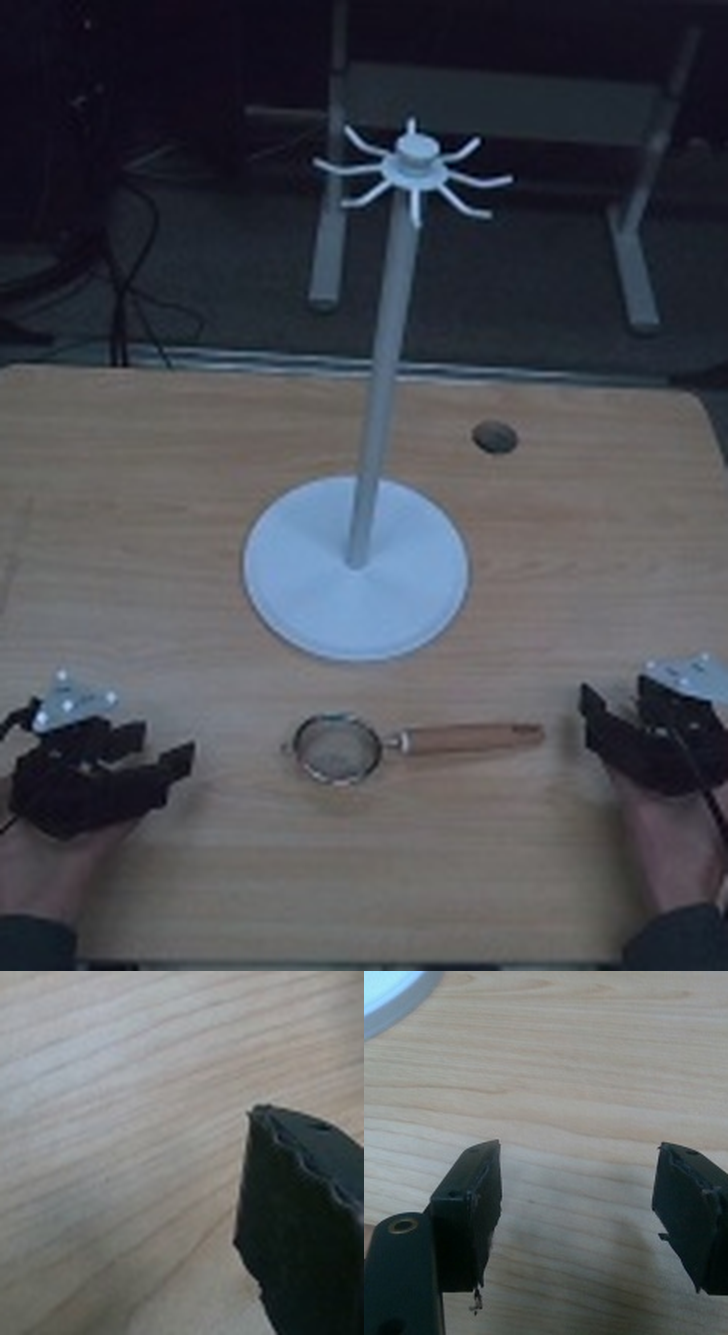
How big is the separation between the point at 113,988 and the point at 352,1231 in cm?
8.8

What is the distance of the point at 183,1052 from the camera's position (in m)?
0.15

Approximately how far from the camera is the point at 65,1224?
12.2cm

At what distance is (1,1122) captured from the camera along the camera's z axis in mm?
124

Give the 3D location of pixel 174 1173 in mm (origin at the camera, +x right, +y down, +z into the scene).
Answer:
(-2, 4, 138)

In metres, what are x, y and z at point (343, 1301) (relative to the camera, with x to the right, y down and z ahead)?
(0.017, 0.017, 0.084)

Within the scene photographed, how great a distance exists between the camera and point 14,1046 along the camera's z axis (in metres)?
0.13

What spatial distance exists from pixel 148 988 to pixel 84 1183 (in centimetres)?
5.1

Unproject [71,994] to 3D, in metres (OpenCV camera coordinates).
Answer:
(-0.023, -0.033, 0.144)

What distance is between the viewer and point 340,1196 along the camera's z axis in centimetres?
8.4

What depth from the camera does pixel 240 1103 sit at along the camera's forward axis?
15.3 cm

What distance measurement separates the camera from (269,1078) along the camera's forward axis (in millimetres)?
160

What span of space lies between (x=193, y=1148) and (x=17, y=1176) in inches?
1.49

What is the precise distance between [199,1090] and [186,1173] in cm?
2.0

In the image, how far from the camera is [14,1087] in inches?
5.06

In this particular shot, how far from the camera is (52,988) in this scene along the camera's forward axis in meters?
0.14
